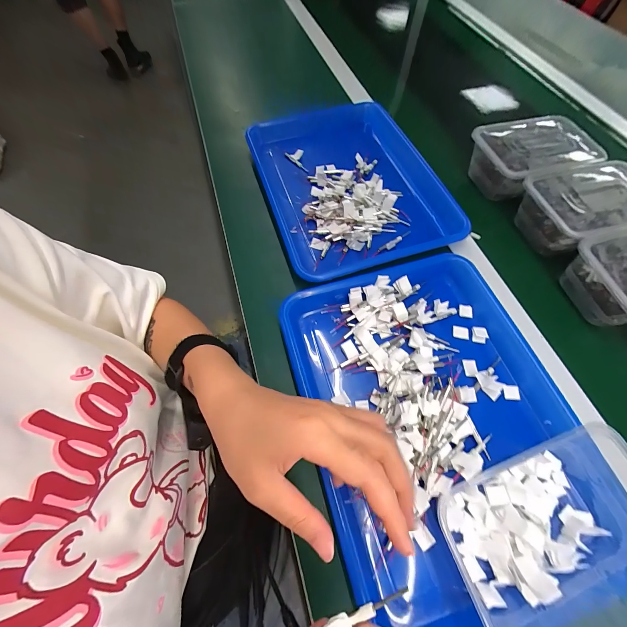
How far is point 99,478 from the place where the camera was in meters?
0.18

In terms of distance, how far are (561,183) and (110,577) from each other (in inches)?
24.15

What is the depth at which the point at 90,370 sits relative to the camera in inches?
7.59

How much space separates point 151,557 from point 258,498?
0.10m

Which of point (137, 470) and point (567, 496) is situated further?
point (567, 496)

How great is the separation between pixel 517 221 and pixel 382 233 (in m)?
0.22

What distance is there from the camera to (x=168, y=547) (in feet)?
0.69

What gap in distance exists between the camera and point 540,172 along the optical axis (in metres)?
0.38

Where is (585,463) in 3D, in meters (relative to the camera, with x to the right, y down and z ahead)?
(0.251, 0.138, 0.254)

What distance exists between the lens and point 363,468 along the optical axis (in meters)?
0.15

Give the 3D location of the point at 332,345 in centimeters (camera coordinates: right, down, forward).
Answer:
(2.2, 3.8, 32.2)

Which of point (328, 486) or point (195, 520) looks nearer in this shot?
point (328, 486)

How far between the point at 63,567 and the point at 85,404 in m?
0.09

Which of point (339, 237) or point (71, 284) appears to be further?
point (339, 237)

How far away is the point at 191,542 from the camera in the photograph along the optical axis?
0.27 meters

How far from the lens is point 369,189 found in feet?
1.35

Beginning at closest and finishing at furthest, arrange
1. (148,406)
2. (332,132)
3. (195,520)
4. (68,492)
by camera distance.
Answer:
(68,492), (148,406), (195,520), (332,132)

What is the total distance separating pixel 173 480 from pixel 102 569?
3.20 inches

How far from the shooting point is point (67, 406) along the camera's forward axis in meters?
0.17

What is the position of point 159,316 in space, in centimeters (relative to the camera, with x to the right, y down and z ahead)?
(-17.0, 0.3, 30.5)

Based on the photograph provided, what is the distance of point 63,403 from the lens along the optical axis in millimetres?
173

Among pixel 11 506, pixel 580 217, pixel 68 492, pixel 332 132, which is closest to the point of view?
pixel 11 506

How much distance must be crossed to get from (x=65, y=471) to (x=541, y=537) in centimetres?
34.4
